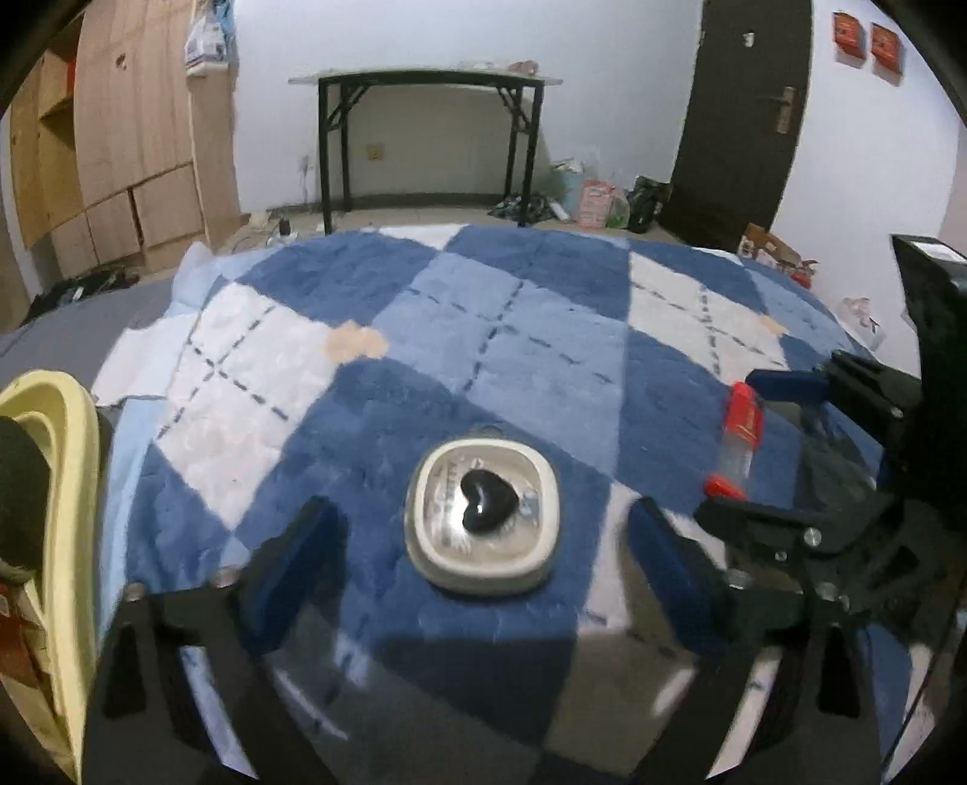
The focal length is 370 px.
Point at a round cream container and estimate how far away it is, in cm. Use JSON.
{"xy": [484, 526], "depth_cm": 9.2}
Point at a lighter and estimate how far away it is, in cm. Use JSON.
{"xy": [742, 423], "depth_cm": 14.9}
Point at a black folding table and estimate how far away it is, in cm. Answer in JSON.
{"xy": [423, 79], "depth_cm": 107.2}
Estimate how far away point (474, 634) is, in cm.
9.7
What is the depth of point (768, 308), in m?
0.236
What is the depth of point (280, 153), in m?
1.347
